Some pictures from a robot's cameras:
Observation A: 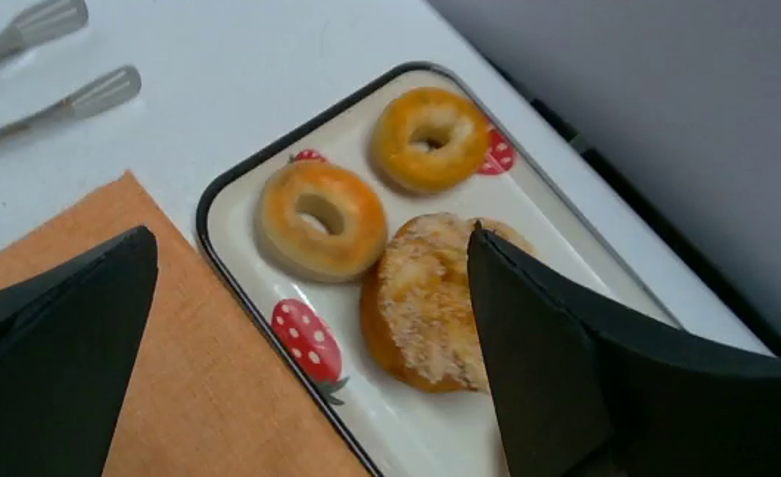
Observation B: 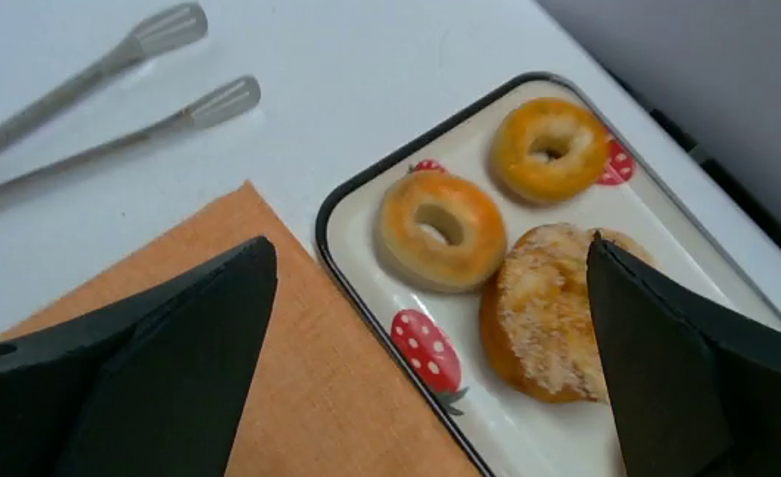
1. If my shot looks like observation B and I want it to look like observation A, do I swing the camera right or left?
right
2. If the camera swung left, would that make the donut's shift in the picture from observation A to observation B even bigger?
yes
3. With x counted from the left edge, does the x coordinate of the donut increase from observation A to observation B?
yes
